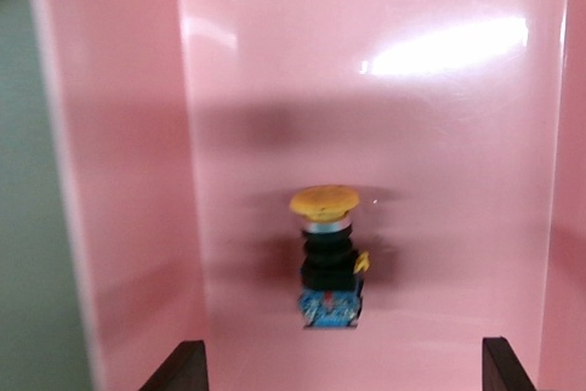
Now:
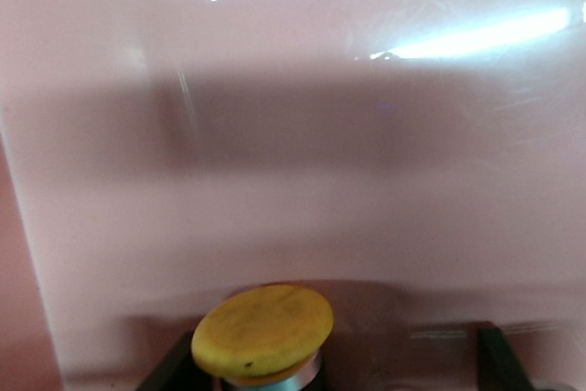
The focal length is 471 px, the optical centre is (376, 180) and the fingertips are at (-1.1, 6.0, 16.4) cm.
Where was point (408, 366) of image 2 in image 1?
[393, 236]
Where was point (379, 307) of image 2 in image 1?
[379, 203]
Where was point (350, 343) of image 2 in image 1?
[364, 221]
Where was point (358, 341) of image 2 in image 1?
[368, 220]
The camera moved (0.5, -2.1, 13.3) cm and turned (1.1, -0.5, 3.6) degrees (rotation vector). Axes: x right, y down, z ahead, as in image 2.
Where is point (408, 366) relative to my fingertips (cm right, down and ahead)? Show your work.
Same point in image 1: (393, 236)
Lens distortion: small
With the camera's turn undone = (393, 236) rotated by (-1.1, 0.5, -3.6) degrees = (401, 244)
Shift in y = 244 − 366 = -122 px
Pixels from centre = 244 − 180 = 64 px
Depth = (focal length × move down − pixels from centre × move ahead) ÷ shift = (471 × (-2.1) − 64 × 13.3) ÷ (-122) = (-989.1 − 851.2) ÷ (-122) = -1840.3 ÷ (-122) = 15.1 cm
Right of the camera = (x − centre x) × depth ÷ focal length = (408 − 376) × 15.1 ÷ 471 = 1.0 cm
Down from the camera = (y − centre y) × depth ÷ focal length = (366 − 180) × 15.1 ÷ 471 = 6.0 cm
From the fingertips = (right, down, depth) − fingertips = (1.0, 6.0, 15.1) − (-1.1, 6.0, 16.4) = (2.1, 0.0, -1.3) cm
Is that point where the fingertips would close? maybe
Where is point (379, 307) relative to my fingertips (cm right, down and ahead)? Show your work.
Same point in image 1: (379, 203)
Lens distortion: small
With the camera's turn undone = (379, 203) rotated by (-1.1, 0.5, -3.6) degrees = (385, 212)
Shift in y = 212 − 307 = -95 px
Pixels from centre = 212 − 180 = 32 px
Depth = (focal length × move down − pixels from centre × move ahead) ÷ shift = (471 × (-2.1) − 32 × 13.3) ÷ (-95) = (-989.1 − 425.6) ÷ (-95) = -1414.7 ÷ (-95) = 14.9 cm
Right of the camera = (x − centre x) × depth ÷ focal length = (379 − 376) × 14.9 ÷ 471 = 0.1 cm
Down from the camera = (y − centre y) × depth ÷ focal length = (307 − 180) × 14.9 ÷ 471 = 4.0 cm
From the fingertips = (right, down, depth) − fingertips = (0.1, 4.0, 14.9) − (-1.1, 6.0, 16.4) = (1.2, -2.0, -1.5) cm
Is that point where the fingertips would close? no
